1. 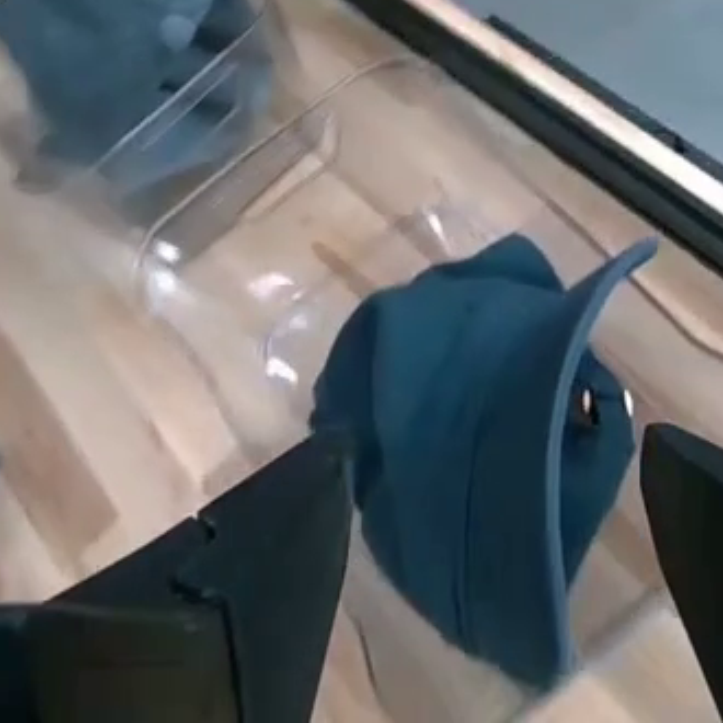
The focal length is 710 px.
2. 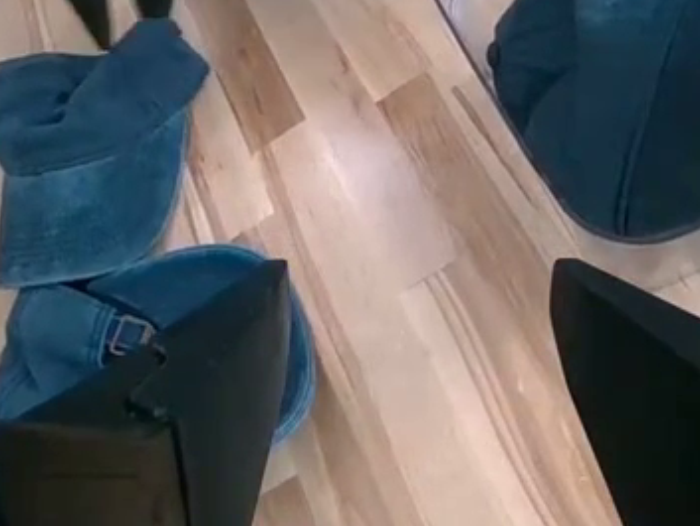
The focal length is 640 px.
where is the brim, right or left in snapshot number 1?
Right
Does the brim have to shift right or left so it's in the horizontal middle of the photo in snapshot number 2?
Right
